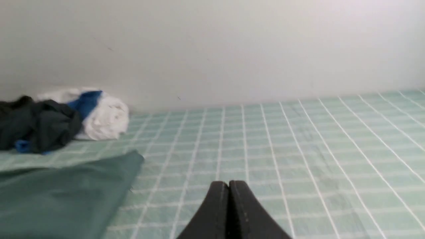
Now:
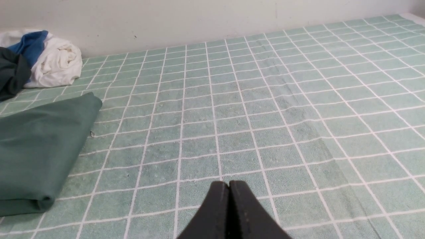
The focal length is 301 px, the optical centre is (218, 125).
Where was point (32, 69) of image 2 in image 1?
[83, 123]
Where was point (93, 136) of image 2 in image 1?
[132, 190]
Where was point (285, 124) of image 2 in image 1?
[318, 193]
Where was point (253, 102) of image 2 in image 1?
[286, 169]
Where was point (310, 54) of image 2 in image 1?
[345, 124]
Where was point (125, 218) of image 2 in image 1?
out of view
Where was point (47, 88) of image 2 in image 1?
[95, 141]
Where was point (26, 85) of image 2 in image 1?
[76, 137]
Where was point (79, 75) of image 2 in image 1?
[124, 130]
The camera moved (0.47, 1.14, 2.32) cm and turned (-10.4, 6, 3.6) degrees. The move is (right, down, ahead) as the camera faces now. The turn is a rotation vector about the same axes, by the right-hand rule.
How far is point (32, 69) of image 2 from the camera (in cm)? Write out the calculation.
Match in image 1: (83, 123)
Lens distortion: small
Without the rotation = (83, 123) rotated by (10.4, -6, -3.6) degrees = (39, 76)
Disparity in x = 39 − 32 = 7 px, too small to triangulate
Estimated depth ≈ 62.6 cm
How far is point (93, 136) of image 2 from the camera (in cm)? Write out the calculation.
Match in image 1: (132, 190)
Lens distortion: small
Without the rotation = (132, 190) rotated by (10.4, -6, -3.6) degrees = (102, 142)
Disparity in x = 102 − 93 = 9 px, too small to triangulate
Estimated depth ≈ 43.6 cm
